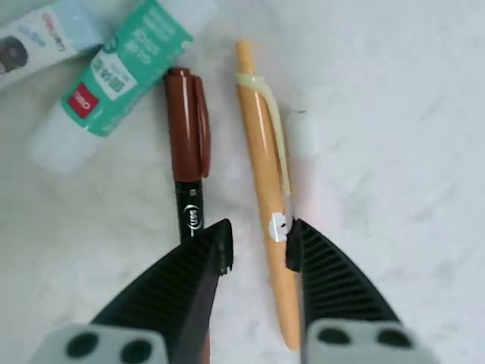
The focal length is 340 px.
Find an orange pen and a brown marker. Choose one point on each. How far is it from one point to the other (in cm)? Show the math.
Orange pen: at (265, 152), depth ≈ 14.0 cm
Brown marker: at (188, 129), depth ≈ 13.1 cm
Difference across the image ≈ 3.1 cm
Depth difference = 14.0 − 13.1 = 0.9 cm
Distance = √(difference across the image² + depth difference²) = √(3.1² + 0.9²) = 3.2 cm
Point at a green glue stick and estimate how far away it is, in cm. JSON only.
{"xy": [121, 76], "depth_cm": 11.5}
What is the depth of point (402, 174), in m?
0.149
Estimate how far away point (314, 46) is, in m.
0.130
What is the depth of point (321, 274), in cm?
10.4
